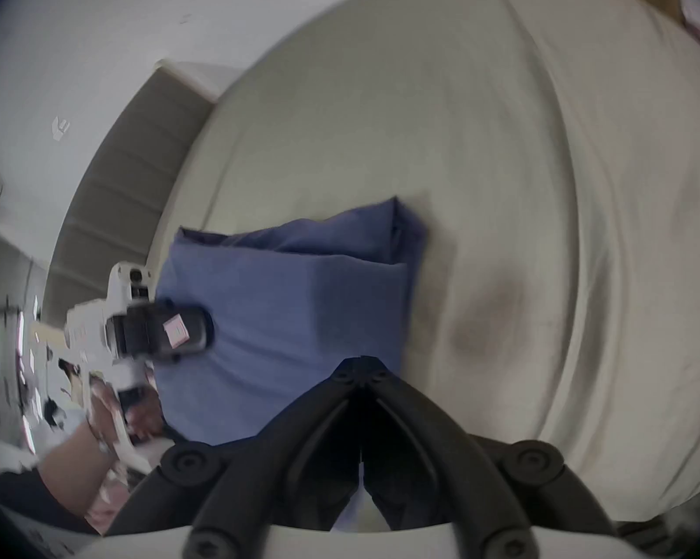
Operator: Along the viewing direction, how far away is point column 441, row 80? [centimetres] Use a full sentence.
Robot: The camera depth at point column 441, row 80 is 17.3 centimetres.
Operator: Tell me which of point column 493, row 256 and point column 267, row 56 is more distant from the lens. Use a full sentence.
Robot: Of point column 493, row 256 and point column 267, row 56, the one farther from the camera is point column 267, row 56.
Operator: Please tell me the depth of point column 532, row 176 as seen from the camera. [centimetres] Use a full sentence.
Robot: From where the picture was taken, point column 532, row 176 is about 12.0 centimetres away.
